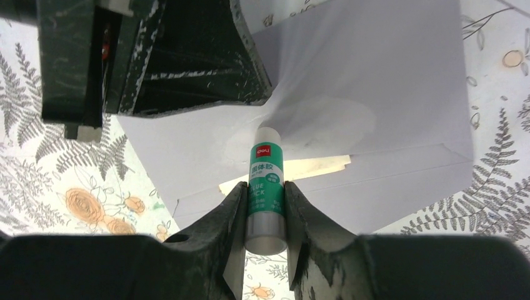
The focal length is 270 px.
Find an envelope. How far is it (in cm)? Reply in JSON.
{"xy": [363, 57], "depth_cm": 14.9}
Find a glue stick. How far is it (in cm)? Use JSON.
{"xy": [265, 242], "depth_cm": 11.7}
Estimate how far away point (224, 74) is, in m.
0.128
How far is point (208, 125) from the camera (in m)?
0.186
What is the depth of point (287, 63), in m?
0.158
